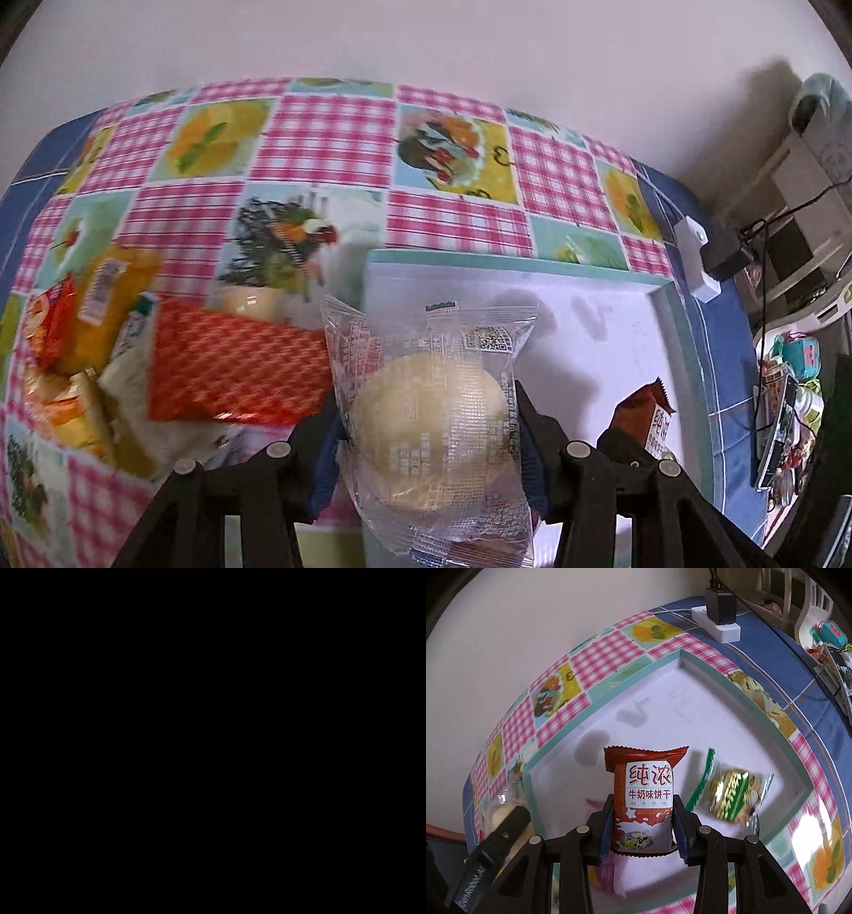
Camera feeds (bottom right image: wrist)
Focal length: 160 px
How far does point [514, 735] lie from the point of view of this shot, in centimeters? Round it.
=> Approx. 28 centimeters
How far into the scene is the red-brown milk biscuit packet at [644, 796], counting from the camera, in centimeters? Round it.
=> Approx. 10 centimeters
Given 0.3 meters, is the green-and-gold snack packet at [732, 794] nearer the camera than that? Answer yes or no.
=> Yes
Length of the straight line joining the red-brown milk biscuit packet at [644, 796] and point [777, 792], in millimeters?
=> Approx. 141 millimeters
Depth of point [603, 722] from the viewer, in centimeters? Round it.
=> Approx. 21 centimeters
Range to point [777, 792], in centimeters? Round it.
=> Approx. 12 centimeters
